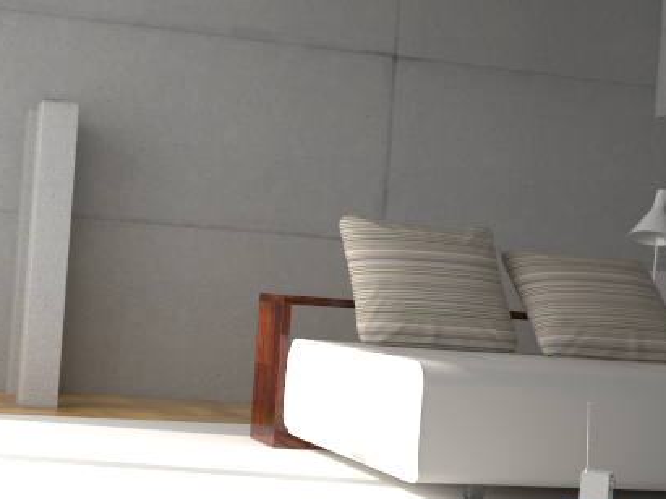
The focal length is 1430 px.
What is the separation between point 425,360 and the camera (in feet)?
17.7

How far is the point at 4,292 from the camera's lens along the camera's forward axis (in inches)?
339

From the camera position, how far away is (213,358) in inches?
356

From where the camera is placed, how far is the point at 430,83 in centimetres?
953

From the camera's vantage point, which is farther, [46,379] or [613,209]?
[613,209]

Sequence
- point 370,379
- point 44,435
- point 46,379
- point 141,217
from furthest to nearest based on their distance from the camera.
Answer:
point 141,217 > point 46,379 > point 44,435 > point 370,379

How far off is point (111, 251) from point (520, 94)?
2.99 metres

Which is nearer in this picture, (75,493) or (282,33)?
(75,493)

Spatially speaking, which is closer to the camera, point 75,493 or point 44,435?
point 75,493

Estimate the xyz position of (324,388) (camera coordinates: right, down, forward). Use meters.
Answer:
(-0.04, 0.59, 6.12)

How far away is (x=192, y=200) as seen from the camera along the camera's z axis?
900 centimetres

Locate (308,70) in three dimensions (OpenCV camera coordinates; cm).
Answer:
(-16, -115, 926)

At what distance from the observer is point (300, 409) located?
6.41 metres

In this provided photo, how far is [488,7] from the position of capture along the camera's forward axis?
967cm

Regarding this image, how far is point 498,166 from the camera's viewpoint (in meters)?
9.69

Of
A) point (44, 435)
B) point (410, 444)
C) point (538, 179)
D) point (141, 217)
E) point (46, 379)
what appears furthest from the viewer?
point (538, 179)

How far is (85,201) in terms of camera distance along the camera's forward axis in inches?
346

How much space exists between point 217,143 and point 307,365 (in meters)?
3.00

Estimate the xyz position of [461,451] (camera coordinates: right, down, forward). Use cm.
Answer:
(46, 73, 524)

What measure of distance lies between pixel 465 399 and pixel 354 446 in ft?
2.25

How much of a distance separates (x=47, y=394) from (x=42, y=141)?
1382 millimetres

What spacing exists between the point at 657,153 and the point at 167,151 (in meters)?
3.47

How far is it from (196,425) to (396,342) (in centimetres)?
144
